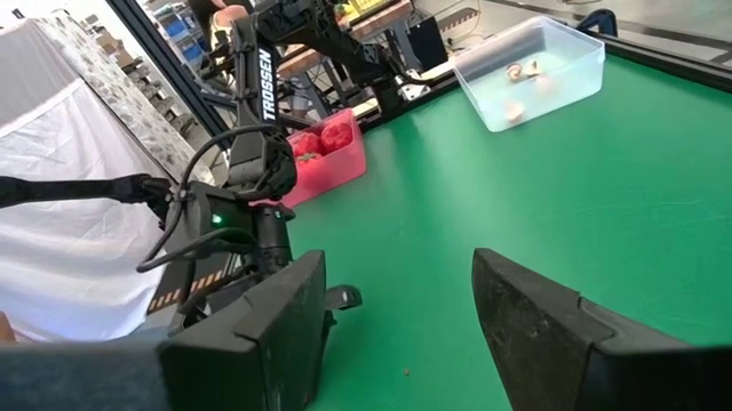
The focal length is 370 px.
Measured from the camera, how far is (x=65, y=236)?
2.235 m

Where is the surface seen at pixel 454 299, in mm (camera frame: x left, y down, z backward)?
(-97, 101, -397)

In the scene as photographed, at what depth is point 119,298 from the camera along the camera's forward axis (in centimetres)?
234.3

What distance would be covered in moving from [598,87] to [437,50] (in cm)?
240.9

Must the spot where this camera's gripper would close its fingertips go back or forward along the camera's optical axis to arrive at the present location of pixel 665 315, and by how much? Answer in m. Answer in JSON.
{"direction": "forward", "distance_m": 0.187}

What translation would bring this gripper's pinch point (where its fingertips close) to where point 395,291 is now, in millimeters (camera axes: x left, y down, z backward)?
(-27, 84, -332)

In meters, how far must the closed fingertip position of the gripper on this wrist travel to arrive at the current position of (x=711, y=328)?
0.309

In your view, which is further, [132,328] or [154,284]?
[154,284]

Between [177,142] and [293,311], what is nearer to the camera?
[293,311]

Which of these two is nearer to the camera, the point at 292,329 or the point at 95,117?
the point at 292,329

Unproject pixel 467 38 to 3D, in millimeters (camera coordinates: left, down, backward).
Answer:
(-1156, -1850, -4140)

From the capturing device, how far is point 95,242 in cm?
238.4

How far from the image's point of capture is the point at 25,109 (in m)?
2.377

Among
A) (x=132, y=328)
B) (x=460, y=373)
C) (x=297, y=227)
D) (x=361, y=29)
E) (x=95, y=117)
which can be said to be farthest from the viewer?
(x=95, y=117)

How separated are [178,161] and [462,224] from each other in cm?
355.8

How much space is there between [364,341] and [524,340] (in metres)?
0.352

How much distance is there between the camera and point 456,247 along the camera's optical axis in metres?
0.451

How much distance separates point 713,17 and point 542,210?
292.0 cm

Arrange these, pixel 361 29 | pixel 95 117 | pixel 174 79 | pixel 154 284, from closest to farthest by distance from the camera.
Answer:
pixel 174 79
pixel 361 29
pixel 154 284
pixel 95 117

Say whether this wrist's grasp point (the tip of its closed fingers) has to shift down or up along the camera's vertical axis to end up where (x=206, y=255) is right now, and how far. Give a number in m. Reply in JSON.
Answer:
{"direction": "down", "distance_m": 0.029}

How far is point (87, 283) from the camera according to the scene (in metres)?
2.216

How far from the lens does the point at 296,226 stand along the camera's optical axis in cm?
65.6

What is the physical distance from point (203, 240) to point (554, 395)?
1.065 ft

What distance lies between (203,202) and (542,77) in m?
0.492

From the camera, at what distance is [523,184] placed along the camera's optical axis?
48.4 centimetres

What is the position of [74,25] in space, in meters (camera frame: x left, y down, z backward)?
(2.423, -1.506, -3.129)

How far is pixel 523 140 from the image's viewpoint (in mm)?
552
